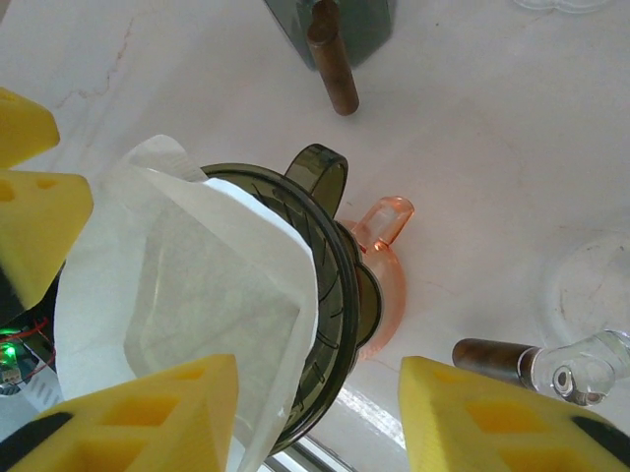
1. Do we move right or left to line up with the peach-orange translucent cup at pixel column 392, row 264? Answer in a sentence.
Aligning the TCP with the peach-orange translucent cup at pixel column 392, row 264 requires a shift to the right.
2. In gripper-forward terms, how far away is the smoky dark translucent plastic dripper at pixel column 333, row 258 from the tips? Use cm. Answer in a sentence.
Moving straight along its axis, the tool tip reaches the level of the smoky dark translucent plastic dripper at pixel column 333, row 258 after 4.8 cm.
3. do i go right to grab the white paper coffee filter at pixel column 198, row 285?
No.
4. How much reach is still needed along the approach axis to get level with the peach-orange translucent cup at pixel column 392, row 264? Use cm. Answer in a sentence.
The gripper's remaining advance to be level with the peach-orange translucent cup at pixel column 392, row 264 is 16.5 cm.
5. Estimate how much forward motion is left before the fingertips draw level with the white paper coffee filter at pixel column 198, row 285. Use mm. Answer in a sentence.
In the pointing direction, the distance still to close between the jaws and the white paper coffee filter at pixel column 198, row 285 is 44 mm.
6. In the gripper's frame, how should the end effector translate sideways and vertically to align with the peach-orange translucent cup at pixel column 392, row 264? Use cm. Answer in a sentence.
Aligning the claw with the peach-orange translucent cup at pixel column 392, row 264 in the gripper frame takes 5.2 cm to the right and 6.7 cm down.
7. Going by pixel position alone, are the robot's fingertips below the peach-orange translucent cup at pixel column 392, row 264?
Yes.
